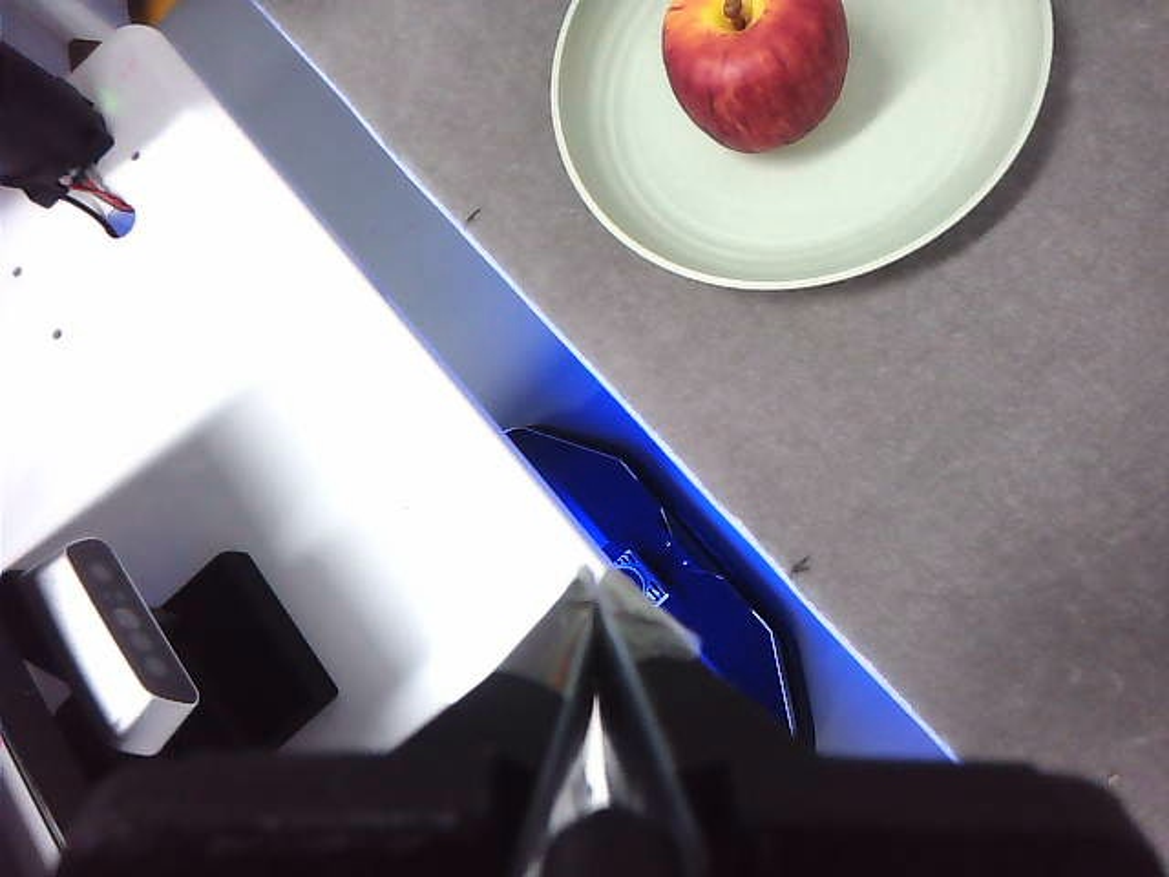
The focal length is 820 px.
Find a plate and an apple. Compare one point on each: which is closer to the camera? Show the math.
Plate: pixel (914, 154), depth ≈ 34.1 cm
Apple: pixel (753, 70), depth ≈ 30.2 cm
Depths: 30.2 < 34.1
Answer: apple
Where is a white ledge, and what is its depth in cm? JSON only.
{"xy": [276, 459], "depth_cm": 39.5}
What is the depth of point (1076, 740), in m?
0.295
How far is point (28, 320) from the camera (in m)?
0.447
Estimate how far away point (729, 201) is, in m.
0.360
